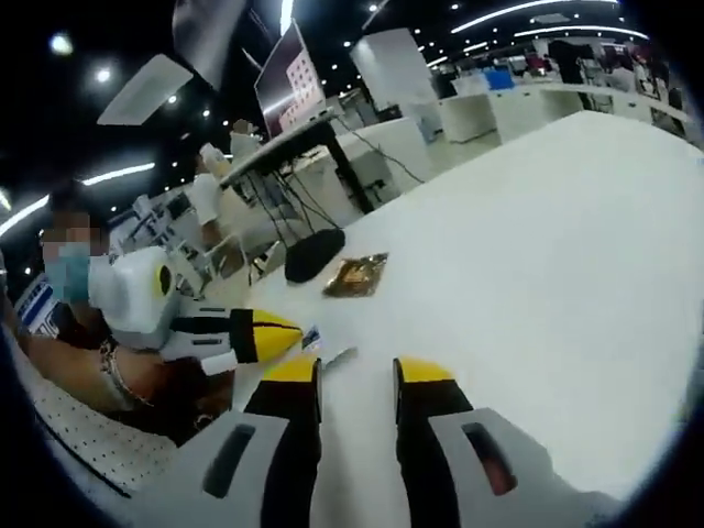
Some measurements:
Of the surface at 459,229 and the surface at 317,352, the one sitting further away is the surface at 459,229.
Between the surface at 405,202 and the surface at 278,85, the one that comes first in depth is the surface at 405,202.
The depth of the surface at 321,295 is 25.1 cm.
Between the surface at 436,209 and the surface at 296,417, the one more in the foreground is the surface at 296,417.
The actual distance between the surface at 405,202 and the surface at 317,352 is close to 25.0 cm.
